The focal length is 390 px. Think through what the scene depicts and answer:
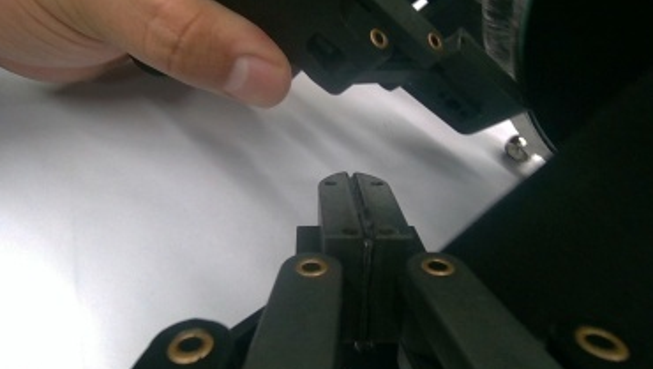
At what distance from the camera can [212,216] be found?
13.2 cm

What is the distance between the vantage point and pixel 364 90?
18.2 centimetres

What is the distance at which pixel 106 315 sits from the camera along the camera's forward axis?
4.26 inches

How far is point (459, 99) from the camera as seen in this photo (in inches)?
4.85

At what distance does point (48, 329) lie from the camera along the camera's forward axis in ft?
0.341

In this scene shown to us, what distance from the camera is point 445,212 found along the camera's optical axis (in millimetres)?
146

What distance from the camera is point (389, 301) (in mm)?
79

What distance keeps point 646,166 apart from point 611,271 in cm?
2.0

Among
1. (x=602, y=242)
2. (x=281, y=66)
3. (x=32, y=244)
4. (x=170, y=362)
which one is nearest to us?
(x=170, y=362)

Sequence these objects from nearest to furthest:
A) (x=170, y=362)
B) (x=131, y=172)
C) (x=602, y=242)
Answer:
(x=170, y=362), (x=602, y=242), (x=131, y=172)

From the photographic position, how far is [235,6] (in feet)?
0.303

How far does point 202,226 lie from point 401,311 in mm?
78

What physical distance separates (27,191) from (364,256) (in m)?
0.122

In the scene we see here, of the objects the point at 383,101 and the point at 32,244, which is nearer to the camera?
the point at 32,244

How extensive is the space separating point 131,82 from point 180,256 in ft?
0.299

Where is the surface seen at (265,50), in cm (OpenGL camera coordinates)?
(-1.5, 3.3, -9.4)

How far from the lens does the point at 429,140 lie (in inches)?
6.59

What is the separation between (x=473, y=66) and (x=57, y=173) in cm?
14.4

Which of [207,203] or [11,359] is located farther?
[207,203]

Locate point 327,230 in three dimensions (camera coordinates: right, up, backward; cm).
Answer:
(0.0, -0.9, -8.0)

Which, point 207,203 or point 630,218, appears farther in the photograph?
point 207,203

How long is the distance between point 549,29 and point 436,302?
0.094 metres

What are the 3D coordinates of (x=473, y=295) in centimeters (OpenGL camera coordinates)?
(2.3, -1.8, -6.2)
